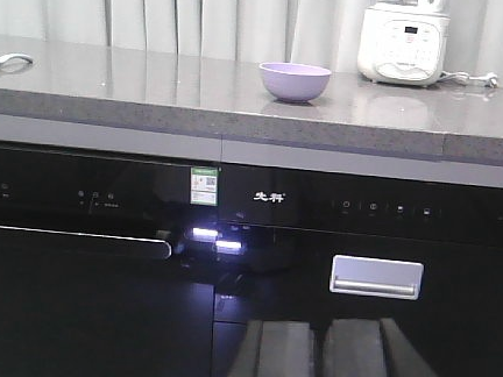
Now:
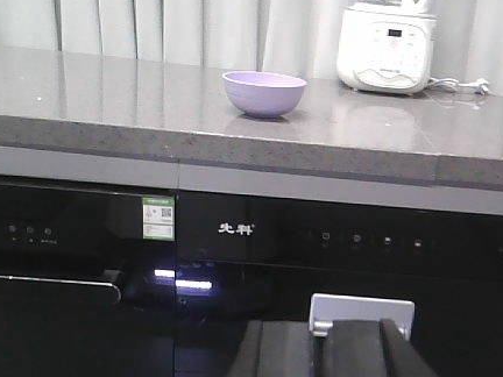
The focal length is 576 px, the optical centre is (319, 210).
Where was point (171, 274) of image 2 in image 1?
[214, 234]
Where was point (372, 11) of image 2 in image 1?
[390, 10]
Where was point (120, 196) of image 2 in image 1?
[173, 166]
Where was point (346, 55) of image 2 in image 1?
[366, 50]
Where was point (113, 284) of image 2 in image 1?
[165, 241]
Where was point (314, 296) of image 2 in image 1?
[336, 257]
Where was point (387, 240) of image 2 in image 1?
[399, 208]
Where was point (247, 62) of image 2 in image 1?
[276, 57]
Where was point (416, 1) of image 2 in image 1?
[431, 1]
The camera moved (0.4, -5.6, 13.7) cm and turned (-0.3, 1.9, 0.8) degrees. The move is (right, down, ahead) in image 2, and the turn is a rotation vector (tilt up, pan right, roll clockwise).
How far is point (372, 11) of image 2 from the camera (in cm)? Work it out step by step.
Same point in image 1: (390, 10)
Lens distortion: small
Corrected for the turn = (390, 10) rotated by (0.3, -1.9, -0.8) degrees = (368, 6)
Disparity in y = 6 - 11 = -5 px, too small to triangulate
Estimated depth: about 120.7 cm
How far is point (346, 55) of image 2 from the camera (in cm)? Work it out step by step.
Same point in image 1: (366, 50)
Lens distortion: small
Corrected for the turn = (366, 50) rotated by (0.3, -1.9, -0.8) degrees = (345, 47)
Disparity in y = 47 - 55 = -8 px, too small to triangulate
Estimated depth: about 126.0 cm
